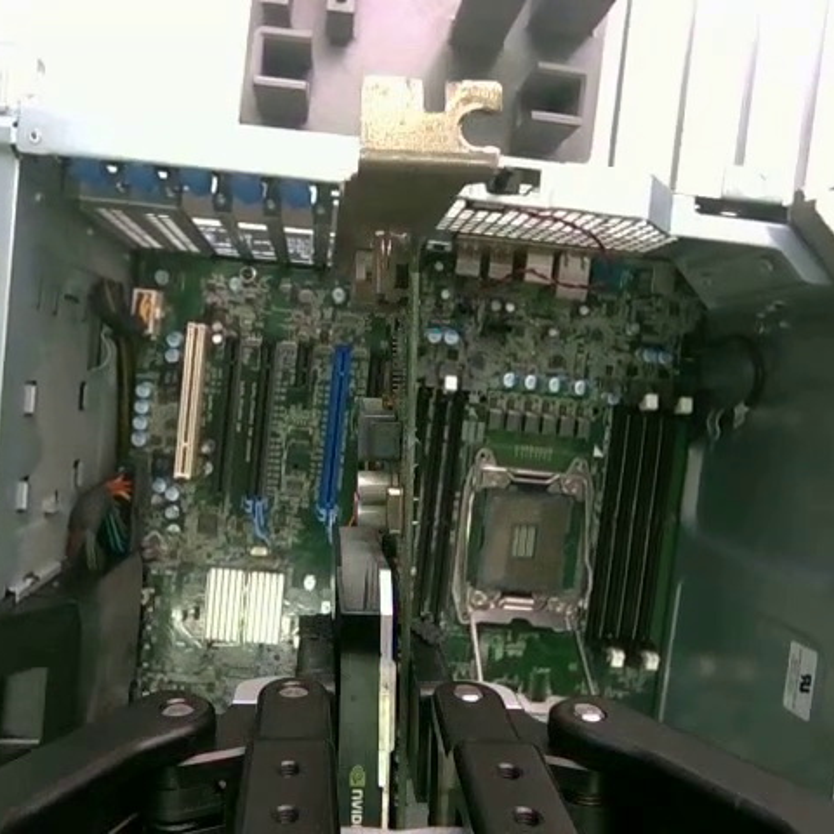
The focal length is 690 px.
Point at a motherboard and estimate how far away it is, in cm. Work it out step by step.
Position in the image: (548, 409)
Edges: (137, 471), (679, 478)
Size in the image = √((679 - 137)² + (478 - 471)²) = 542 px
Actual size ≈ 31.3 cm
Distance from the camera = focal length × actual size / size in the image = 690 × 31.3 / 542 = 39.8 cm
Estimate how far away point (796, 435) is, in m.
0.306
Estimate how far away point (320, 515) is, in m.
0.386
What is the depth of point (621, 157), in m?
0.410
